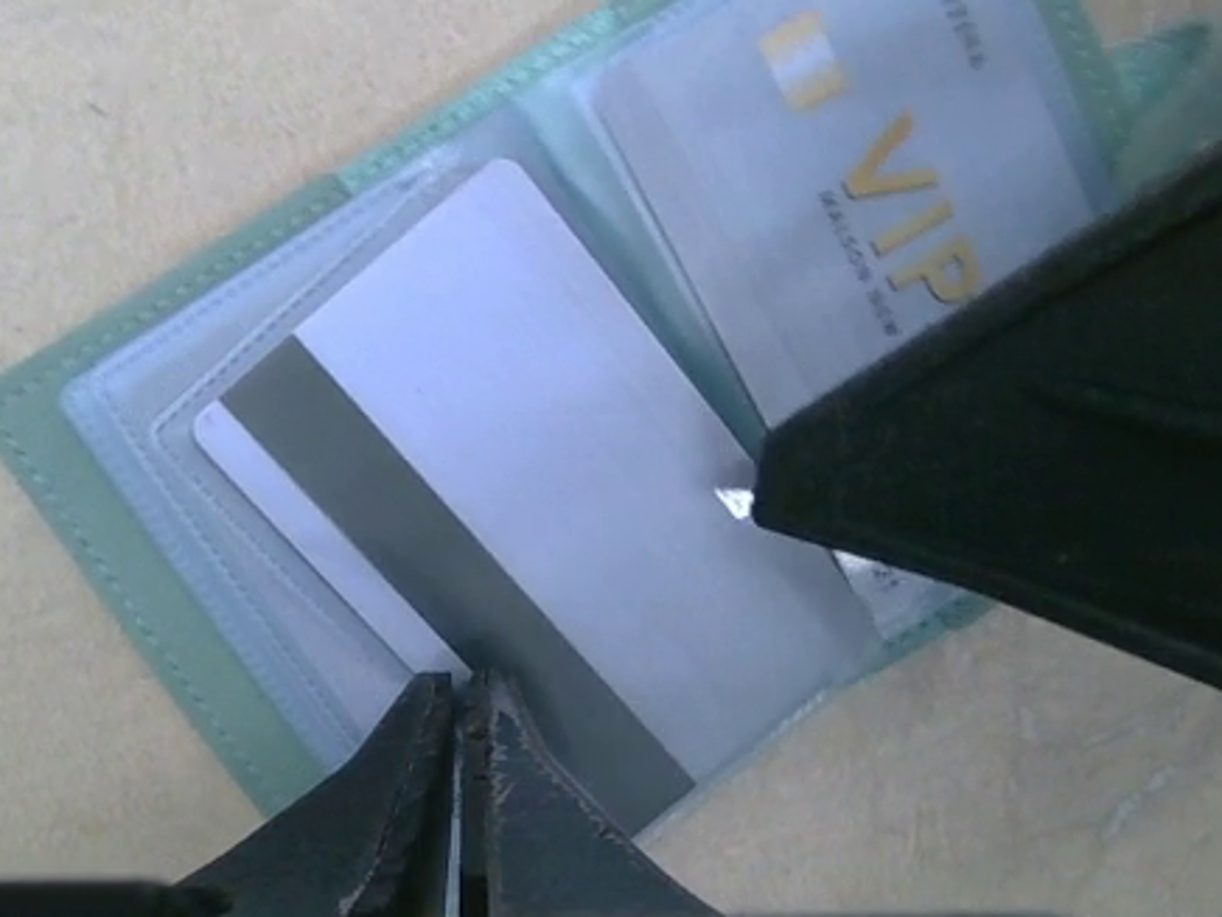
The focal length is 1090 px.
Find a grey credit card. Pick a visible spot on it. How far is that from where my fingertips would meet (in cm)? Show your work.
Where the fingertips would meet: at (460, 698), depth ~ 14.8 cm
Grey credit card: at (564, 450), depth ~ 15.2 cm
Forward = object depth - fingertip depth = 15.2 - 14.8 = 0.4 cm
Right of the fingertips ~ 1.4 cm
Down from the fingertips ~ -3.4 cm
Straight-line distance = sqrt(forward**2 + right**2 + down**2) = sqrt(0.4**2 + 1.4**2 + (-3.4)**2) = 3.7 cm
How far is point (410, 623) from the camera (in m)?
0.156
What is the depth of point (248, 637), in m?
0.160
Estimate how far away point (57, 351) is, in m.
0.151
